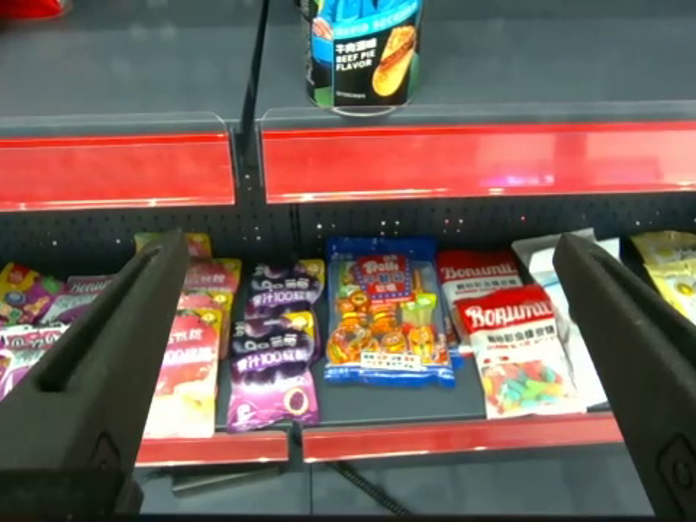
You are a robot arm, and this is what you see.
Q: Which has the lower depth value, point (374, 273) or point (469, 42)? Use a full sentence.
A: Of point (374, 273) and point (469, 42), the lower depth value goes to point (469, 42).
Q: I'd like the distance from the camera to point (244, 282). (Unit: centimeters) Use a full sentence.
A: From the viewpoint of this photo, point (244, 282) is 69.6 cm away.
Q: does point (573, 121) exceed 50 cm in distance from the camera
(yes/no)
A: No
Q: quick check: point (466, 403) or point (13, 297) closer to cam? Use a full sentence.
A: Between point (466, 403) and point (13, 297), the lens is nearest to point (466, 403).
